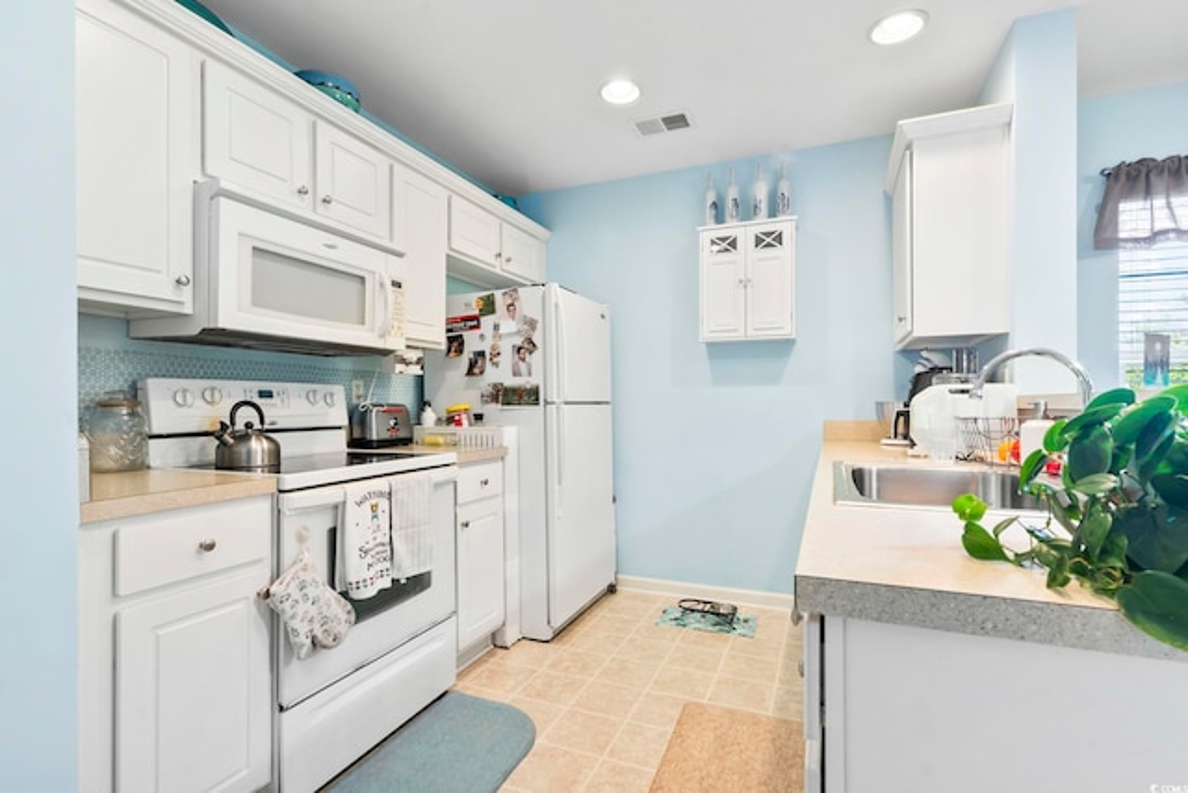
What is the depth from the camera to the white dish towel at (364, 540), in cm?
169.4
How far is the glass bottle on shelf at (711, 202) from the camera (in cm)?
310.0
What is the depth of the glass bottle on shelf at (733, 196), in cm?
307.4
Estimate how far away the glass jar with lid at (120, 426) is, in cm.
163.7
